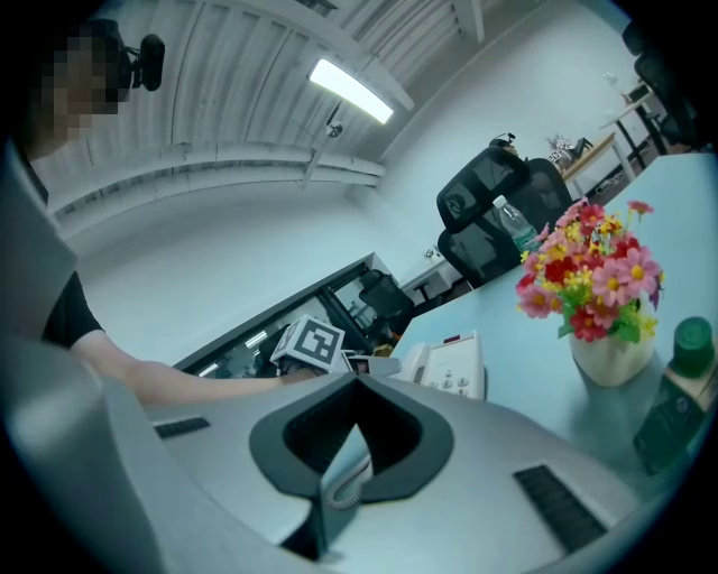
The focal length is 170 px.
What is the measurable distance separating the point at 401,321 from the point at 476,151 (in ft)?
8.55

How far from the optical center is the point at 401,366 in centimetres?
27.8

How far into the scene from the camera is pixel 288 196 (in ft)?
7.08

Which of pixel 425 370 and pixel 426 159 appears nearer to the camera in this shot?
pixel 425 370

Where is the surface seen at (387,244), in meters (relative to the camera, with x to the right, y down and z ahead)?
(0.471, -0.712, 2.851)

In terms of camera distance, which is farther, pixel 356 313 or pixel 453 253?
pixel 356 313

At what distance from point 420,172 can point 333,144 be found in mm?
1407

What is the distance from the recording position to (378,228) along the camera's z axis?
298.6cm

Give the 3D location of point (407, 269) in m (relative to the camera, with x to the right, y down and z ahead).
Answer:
(0.804, -0.281, 2.796)

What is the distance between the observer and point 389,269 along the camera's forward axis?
2554 millimetres

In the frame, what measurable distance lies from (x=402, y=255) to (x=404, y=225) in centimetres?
50.8

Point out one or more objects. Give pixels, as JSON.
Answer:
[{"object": "coiled cord", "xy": [355, 474]}]

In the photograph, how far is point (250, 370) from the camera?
1305 millimetres

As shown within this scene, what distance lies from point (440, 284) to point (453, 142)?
225.3 cm

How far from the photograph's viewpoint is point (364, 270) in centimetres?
264.6

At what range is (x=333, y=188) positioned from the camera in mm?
2854

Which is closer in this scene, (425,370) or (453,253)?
(425,370)

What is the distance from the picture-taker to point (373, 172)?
2.46m
